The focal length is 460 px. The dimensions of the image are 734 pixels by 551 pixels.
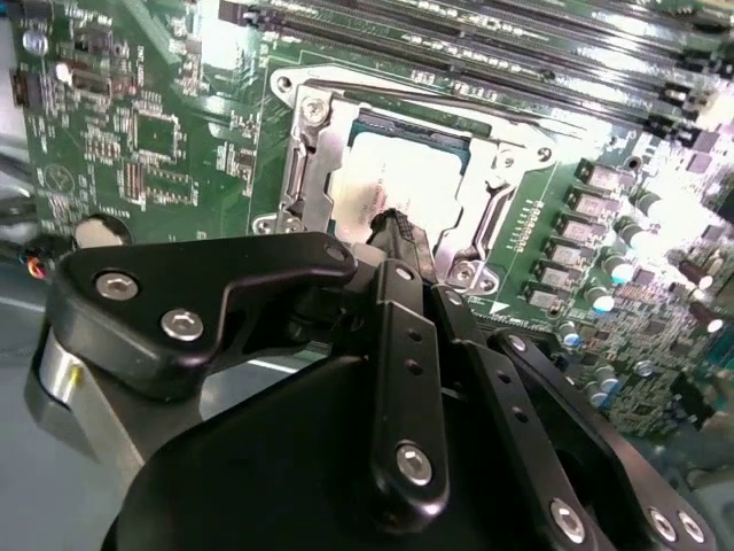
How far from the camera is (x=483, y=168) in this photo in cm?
16.1

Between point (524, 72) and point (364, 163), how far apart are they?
61mm

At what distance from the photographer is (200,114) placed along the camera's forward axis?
0.166 meters

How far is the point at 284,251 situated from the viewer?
0.347 ft

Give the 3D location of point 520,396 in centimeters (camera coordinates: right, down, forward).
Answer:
(3.1, 2.5, 9.2)

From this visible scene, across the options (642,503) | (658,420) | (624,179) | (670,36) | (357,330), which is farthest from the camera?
(658,420)

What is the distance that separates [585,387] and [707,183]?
102mm

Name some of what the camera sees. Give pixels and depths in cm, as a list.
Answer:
- green motherboard [150,138]: 17.2 cm
- cpu [404,183]: 16.5 cm

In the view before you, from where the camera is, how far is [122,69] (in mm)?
160

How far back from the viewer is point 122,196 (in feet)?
0.608

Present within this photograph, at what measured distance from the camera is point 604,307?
18.2cm

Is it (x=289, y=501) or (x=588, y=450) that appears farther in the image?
(x=588, y=450)

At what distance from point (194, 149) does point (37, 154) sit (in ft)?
0.217

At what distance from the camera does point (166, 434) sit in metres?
0.068

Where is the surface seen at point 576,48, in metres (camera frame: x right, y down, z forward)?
(0.068, -0.071, 0.144)

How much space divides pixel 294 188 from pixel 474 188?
0.066m

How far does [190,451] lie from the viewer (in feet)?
0.197

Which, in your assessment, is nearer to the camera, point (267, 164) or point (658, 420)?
point (267, 164)
